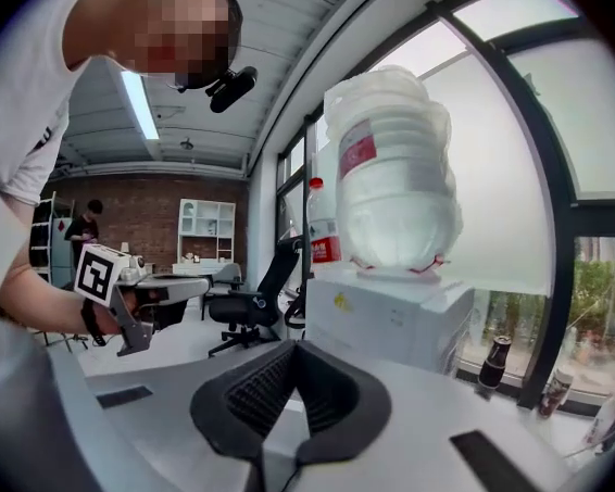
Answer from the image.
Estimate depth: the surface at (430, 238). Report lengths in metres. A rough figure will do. Maybe 0.25 metres.
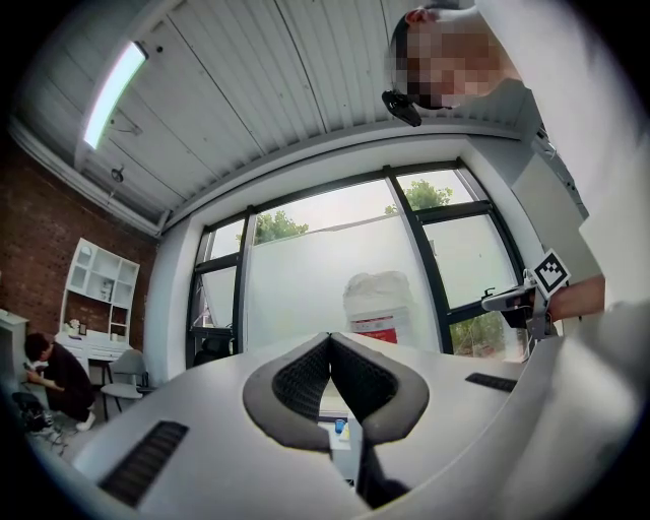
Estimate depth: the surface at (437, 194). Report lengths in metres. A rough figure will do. Maybe 1.15 metres.
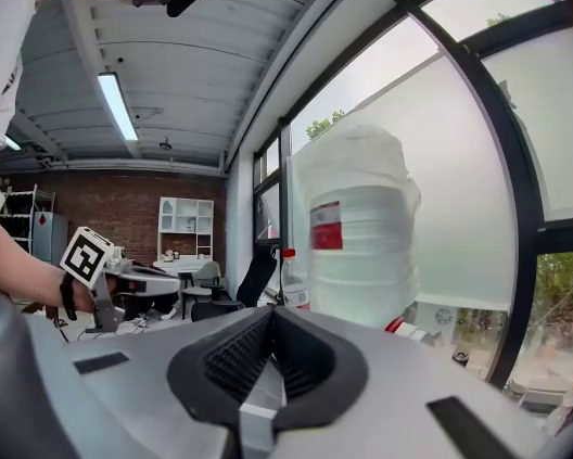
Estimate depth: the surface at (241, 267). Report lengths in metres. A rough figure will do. Maybe 2.38 metres.
